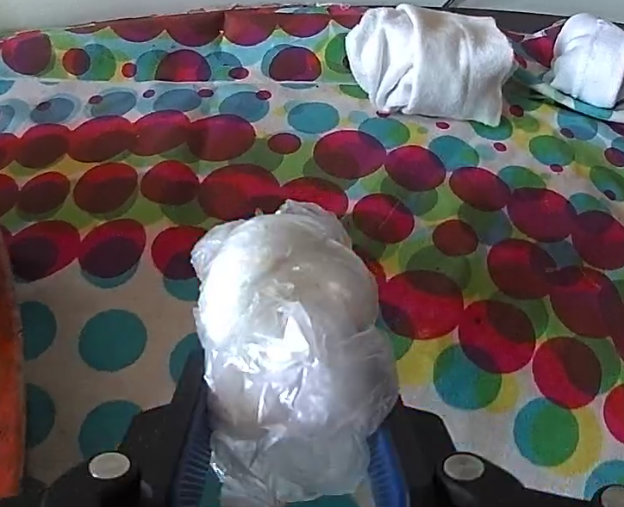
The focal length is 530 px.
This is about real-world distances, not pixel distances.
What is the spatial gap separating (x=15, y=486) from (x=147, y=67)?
8.85 inches

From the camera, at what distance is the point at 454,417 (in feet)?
0.522

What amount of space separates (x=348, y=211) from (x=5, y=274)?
0.427ft

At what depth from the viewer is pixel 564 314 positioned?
0.183 metres

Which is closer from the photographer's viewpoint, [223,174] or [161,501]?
[161,501]

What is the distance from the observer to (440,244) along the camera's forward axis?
0.201 m

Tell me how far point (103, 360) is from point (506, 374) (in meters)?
0.136

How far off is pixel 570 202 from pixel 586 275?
0.129 ft

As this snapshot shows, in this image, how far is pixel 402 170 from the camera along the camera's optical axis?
22.6 cm

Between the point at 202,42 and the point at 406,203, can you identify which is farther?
the point at 202,42

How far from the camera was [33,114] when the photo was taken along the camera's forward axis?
0.244m

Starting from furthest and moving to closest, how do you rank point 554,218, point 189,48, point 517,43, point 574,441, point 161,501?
1. point 517,43
2. point 189,48
3. point 554,218
4. point 574,441
5. point 161,501

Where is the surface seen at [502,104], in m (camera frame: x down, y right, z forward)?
(-0.077, 0.102, 0.258)

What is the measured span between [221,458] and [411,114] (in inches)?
7.77

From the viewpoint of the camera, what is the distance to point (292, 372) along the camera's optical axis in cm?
9.6

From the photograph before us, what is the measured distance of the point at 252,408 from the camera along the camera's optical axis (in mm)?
96

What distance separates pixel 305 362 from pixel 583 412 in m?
0.119

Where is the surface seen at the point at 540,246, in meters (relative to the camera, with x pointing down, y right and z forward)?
(-0.002, 0.094, 0.202)

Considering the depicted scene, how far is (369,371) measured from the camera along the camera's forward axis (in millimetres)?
95

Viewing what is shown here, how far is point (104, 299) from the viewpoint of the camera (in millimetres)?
181

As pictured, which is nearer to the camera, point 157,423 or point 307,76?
point 157,423

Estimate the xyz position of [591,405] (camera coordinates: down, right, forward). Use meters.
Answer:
(0.054, 0.097, 0.160)

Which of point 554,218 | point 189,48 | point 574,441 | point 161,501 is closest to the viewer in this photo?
point 161,501
